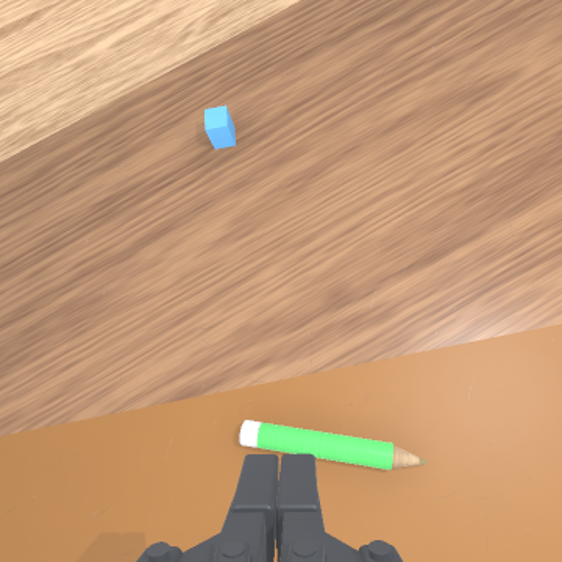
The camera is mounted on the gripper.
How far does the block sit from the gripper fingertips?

Approximately 14.0 inches.

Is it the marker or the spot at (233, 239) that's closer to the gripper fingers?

Go with the marker.

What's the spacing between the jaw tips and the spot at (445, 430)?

Roughly 9.4 inches.

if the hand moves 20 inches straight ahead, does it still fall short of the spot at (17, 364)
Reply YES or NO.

NO

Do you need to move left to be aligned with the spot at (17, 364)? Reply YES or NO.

YES

